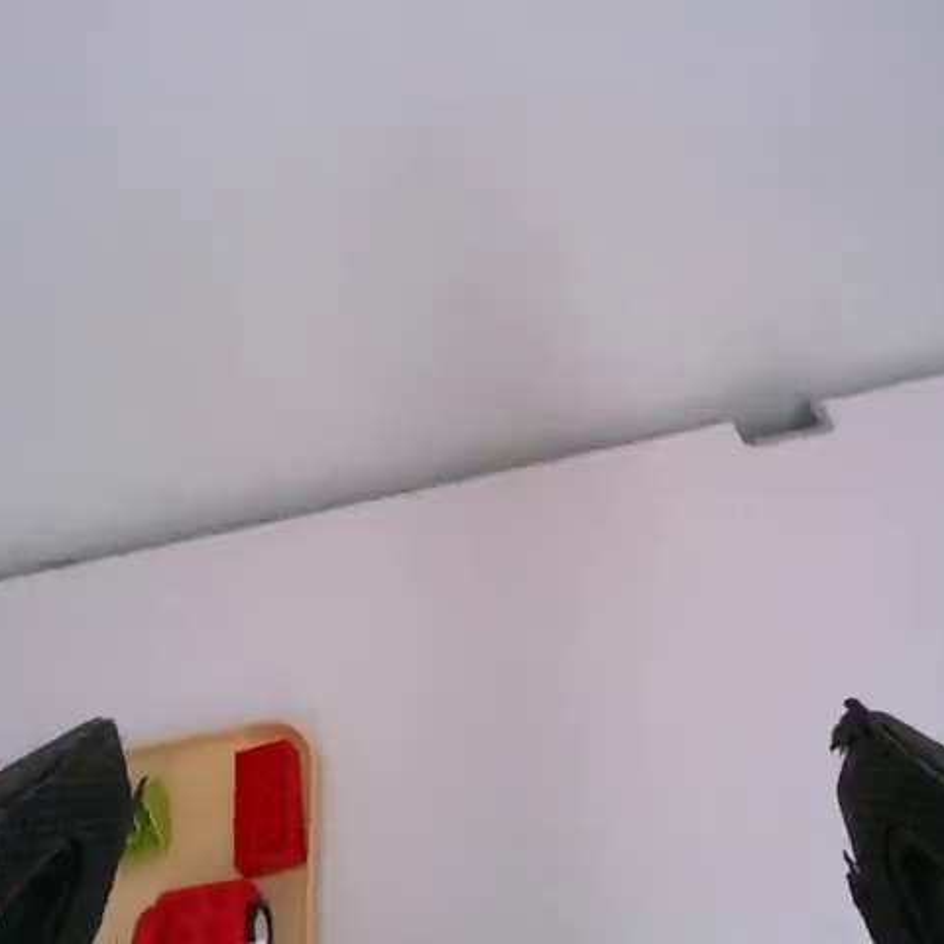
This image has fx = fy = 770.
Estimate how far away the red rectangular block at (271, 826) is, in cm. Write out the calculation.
Real size: about 6.7 cm
Opposite edges: (271, 742), (271, 874)
Size in the image = 874 - 742 = 132 px
Depth = focal length * real size / size in the image = 770 * 6.7 / 132 = 39.1 cm
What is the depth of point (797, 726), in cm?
41.3
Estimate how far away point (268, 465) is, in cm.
58.5
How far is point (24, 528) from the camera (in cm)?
59.6
